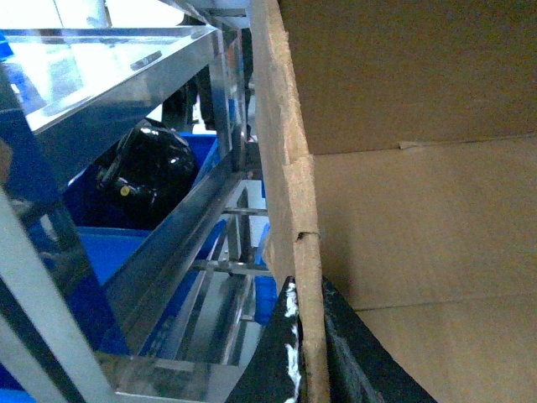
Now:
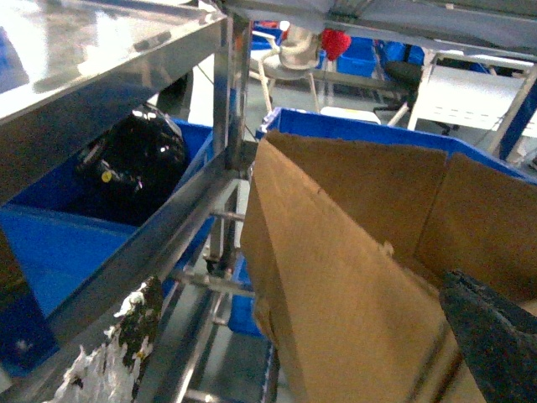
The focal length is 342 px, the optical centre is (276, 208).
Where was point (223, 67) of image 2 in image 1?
[219, 77]
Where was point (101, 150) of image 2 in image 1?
[117, 168]
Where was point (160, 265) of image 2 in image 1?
[183, 257]
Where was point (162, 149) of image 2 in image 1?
[172, 161]
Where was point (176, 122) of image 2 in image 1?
[182, 135]
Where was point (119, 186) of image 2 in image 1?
[137, 199]
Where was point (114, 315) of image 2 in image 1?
on the gripper
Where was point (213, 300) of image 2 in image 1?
[237, 298]
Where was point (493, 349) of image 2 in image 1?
on the gripper
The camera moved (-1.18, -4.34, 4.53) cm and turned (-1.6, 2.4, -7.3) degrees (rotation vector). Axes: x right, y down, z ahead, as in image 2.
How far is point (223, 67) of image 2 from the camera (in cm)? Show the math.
In image 1: (219, 77)
Lens distortion: small
Without the rotation = (219, 77) rotated by (1.6, -2.4, 7.3) degrees = (222, 58)
Shift in y = 58 - 67 = -9 px, too small to triangulate
Depth by eye ≈ 80.8 cm
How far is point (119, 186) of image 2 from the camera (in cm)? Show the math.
In image 1: (137, 199)
Lens distortion: small
Without the rotation = (137, 199) rotated by (1.6, -2.4, 7.3) degrees = (123, 170)
Shift in y = 170 - 186 = -16 px
Pixels from centre = 170 - 208 = -38 px
Depth = (focal length * move down - pixels from centre * move ahead) / shift = (342 * (-4.34) - (-38) * 4.53) / (-16) = (-1484.28 - (-172.14)) / (-16) = -1312.14 / (-16) = 82.0 cm
